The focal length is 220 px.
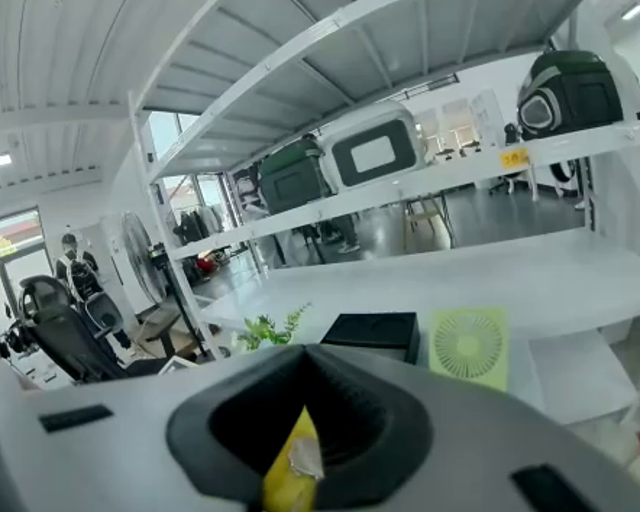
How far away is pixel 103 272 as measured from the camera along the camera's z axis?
2408 millimetres

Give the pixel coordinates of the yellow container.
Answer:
[291,483]

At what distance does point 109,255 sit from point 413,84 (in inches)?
164.30

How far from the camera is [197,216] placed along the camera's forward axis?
4.223 metres

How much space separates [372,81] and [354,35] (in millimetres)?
360

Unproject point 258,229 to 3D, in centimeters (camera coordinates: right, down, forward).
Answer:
(-19.2, -8.3, 65.8)

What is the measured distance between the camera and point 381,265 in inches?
42.55

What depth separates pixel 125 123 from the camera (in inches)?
68.91

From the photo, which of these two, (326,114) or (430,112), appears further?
(430,112)

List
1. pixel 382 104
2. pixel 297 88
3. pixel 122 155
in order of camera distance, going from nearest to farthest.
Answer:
pixel 382 104, pixel 297 88, pixel 122 155

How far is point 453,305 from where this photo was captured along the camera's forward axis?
24.08 inches

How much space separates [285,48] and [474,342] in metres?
0.753

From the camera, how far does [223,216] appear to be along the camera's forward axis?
5.021 metres

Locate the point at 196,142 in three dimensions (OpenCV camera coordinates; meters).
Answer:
(-0.515, -0.470, 0.753)

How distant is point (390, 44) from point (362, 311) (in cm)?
86.9

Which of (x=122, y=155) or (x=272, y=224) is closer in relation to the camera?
(x=272, y=224)

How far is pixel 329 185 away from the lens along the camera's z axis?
0.726m

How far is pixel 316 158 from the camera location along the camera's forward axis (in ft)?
2.407
